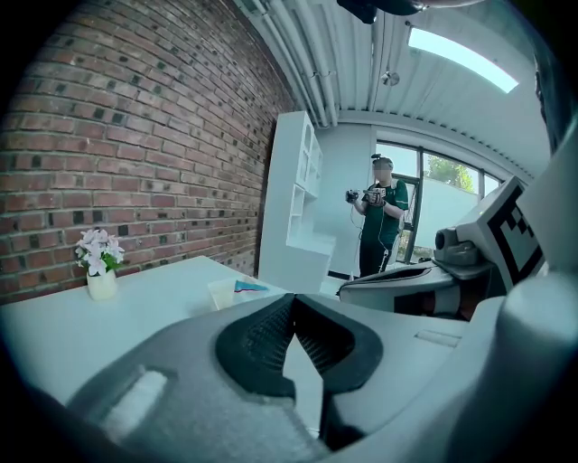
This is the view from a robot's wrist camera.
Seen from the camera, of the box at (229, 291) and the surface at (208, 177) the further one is the surface at (208, 177).
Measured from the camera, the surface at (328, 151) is 200 cm away.
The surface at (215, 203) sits 74 cm from the camera.
